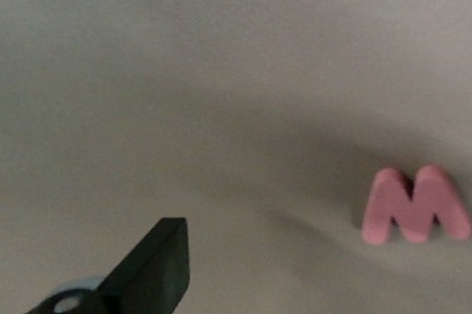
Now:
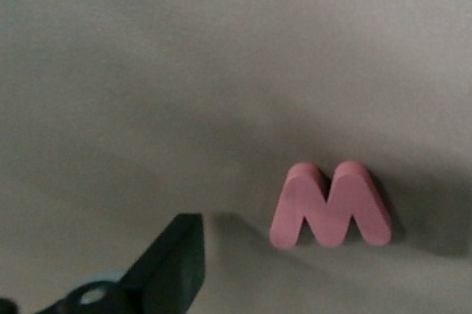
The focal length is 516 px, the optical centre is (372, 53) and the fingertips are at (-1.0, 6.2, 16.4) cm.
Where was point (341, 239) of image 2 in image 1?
[426, 235]
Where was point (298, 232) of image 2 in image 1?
[388, 230]
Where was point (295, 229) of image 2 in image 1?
[384, 227]
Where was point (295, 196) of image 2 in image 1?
[383, 198]
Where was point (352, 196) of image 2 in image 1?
[433, 197]
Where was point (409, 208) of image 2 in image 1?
out of view
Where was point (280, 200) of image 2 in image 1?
[369, 202]
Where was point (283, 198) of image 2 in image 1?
[372, 199]
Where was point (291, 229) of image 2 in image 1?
[381, 227]
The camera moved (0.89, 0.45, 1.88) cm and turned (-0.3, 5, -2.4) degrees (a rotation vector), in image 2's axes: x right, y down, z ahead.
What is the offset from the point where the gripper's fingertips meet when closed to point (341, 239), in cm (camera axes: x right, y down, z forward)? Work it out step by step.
Same point in image 1: (426, 235)
Lens distortion: small
Without the rotation = (426, 235) rotated by (0.3, -5, 2.4) degrees = (373, 232)
Parallax in x = 373 - 341 = 32 px
Pixels from centre = 373 - 372 = 1 px
Depth = (focal length · move right - pixels from centre · move ahead) / parallax = (516 · 0.89 - 1 · 1.88) / 32 = (459.24 - 1.88) / 32 = 457.36 / 32 = 14.3 cm
Right of the camera = (x - centre x) · depth / focal length = (341 - 372) · 14.3 / 516 = -0.9 cm
Down from the camera = (y - centre y) · depth / focal length = (239 - 53) · 14.3 / 516 = 5.2 cm
Offset = (right, down, depth) - fingertips = (-0.9, 5.2, 14.3) - (-1.0, 6.2, 16.4) = (0.1, -1.0, -2.1) cm
Between the fingers? maybe
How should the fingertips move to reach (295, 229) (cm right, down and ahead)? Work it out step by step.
Same point in image 1: (384, 227)
Lens distortion: small
Without the rotation = (384, 227) rotated by (0.3, -5, 2.4) degrees = (332, 224)
Parallax in x = 332 - 295 = 37 px
Pixels from centre = 332 - 372 = -40 px
Depth = (focal length · move right - pixels from centre · move ahead) / parallax = (516 · 0.89 - (-40) · 1.88) / 37 = (459.24 - (-75.2)) / 37 = 534.44 / 37 = 14.4 cm
Right of the camera = (x - centre x) · depth / focal length = (295 - 372) · 14.4 / 516 = -2.1 cm
Down from the camera = (y - centre y) · depth / focal length = (229 - 53) · 14.4 / 516 = 4.9 cm
Offset = (right, down, depth) - fingertips = (-2.1, 4.9, 14.4) - (-1.0, 6.2, 16.4) = (-1.1, -1.3, -2.0) cm
Between the fingers? maybe
